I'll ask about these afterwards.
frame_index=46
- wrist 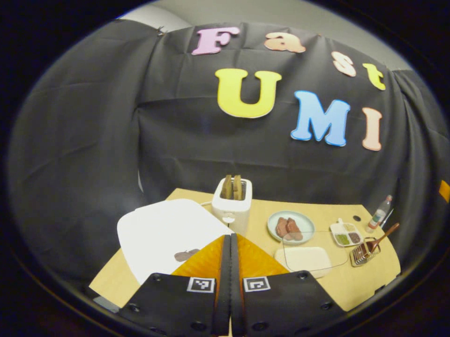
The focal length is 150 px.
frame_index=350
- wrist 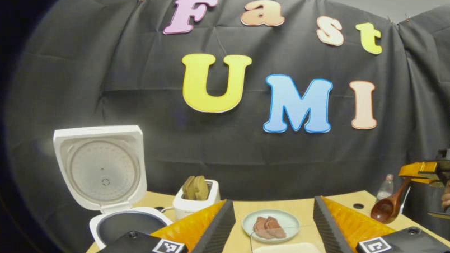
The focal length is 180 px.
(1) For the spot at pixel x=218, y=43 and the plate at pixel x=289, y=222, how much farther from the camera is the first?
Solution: Approximately 28.1cm.
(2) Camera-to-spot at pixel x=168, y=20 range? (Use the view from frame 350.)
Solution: About 90.7cm from the camera.
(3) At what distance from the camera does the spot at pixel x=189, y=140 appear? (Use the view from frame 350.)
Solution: About 89.8cm from the camera.
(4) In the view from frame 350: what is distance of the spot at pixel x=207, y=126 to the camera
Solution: Its depth is about 88.9cm.
